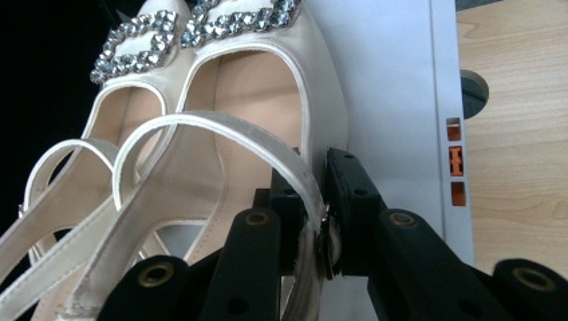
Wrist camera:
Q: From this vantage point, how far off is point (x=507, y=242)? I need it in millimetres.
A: 241
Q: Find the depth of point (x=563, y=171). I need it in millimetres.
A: 232
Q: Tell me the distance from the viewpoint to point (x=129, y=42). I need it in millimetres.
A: 160
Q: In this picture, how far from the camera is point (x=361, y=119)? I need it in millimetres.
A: 138
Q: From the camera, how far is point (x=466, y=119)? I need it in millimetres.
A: 267
